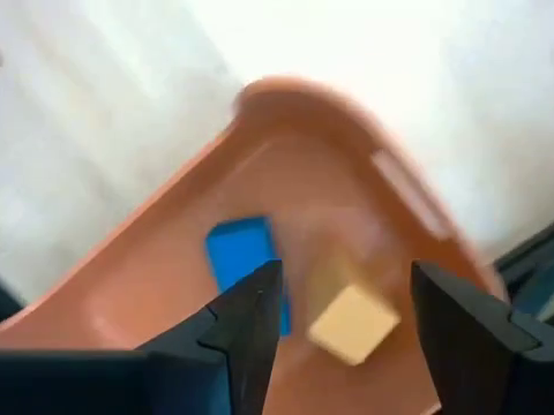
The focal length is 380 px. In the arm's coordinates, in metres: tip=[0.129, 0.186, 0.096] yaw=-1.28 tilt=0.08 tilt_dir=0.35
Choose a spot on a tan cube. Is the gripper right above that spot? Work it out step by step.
Tan cube: pixel (352, 323)
Spot straight below the gripper: (330, 191)
Offset right in the picture ≈ 0.008 m
Offset up in the picture ≈ -0.047 m
Picture right, in the arm's axes = (cos(yaw), sin(yaw)) = (cos(-1.28), sin(-1.28)) = (0.287, -0.958)
Picture up, in the arm's axes = (-sin(yaw), cos(yaw)) = (0.958, 0.287)
Move = offset right × picture right + offset up × picture up = 0.008 × (0.287, -0.958) + (-0.047) × (0.958, 0.287) = (-0.043, -0.021) m
New position = tip + move = (0.129, 0.186) + (-0.043, -0.021) = (0.086, 0.165) m
Distance to move = √((-0.043)² + (-0.021)²) = 0.048 m
Lined up (within 0.02 m)? 0.048 ≥ 0.02, so no
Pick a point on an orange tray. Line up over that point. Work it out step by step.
Orange tray: pixel (148, 277)
Spot straight below the gripper: (330, 191)
Offset right in the picture ≈ -0.107 m
Offset up in the picture ≈ -0.051 m
Picture right, in the arm's axes = (cos(yaw), sin(yaw)) = (cos(-1.28), sin(-1.28)) = (0.287, -0.958)
Picture up, in the arm's axes = (-sin(yaw), cos(yaw)) = (0.958, 0.287)
Move = offset right × picture right + offset up × picture up = -0.107 × (0.287, -0.958) + (-0.051) × (0.958, 0.287) = (-0.080, 0.088) m
New position = tip + move = (0.129, 0.186) + (-0.080, 0.088) = (0.049, 0.274) m
Distance to move = √((-0.080)² + 0.088²) = 0.119 m
Lined up before moving (within 0.02 m)? 0.119 ≥ 0.02, so no
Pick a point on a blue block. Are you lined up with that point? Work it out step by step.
Blue block: pixel (242, 256)
Spot straight below the gripper: (330, 191)
Offset right in the picture ≈ -0.046 m
Offset up in the picture ≈ -0.027 m
Picture right, in the arm's axes = (cos(yaw), sin(yaw)) = (cos(-1.28), sin(-1.28)) = (0.287, -0.958)
Picture up, in the arm's axes = (-sin(yaw), cos(yaw)) = (0.958, 0.287)
Move = offset right × picture right + offset up × picture up = -0.046 × (0.287, -0.958) + (-0.027) × (0.958, 0.287) = (-0.039, 0.036) m
New position = tip + move = (0.129, 0.186) + (-0.039, 0.036) = (0.090, 0.222) m
Distance to move = √((-0.039)² + 0.036²) = 0.053 m
Lined up (within 0.02 m)? 0.053 ≥ 0.02, so no
